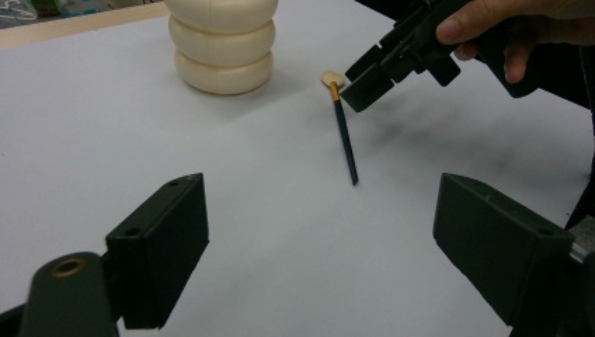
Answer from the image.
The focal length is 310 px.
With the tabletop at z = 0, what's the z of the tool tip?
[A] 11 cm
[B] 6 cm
A
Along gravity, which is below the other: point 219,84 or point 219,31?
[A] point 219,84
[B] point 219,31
A
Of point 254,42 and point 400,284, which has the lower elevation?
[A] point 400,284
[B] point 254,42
A
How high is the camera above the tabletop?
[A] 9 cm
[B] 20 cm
B
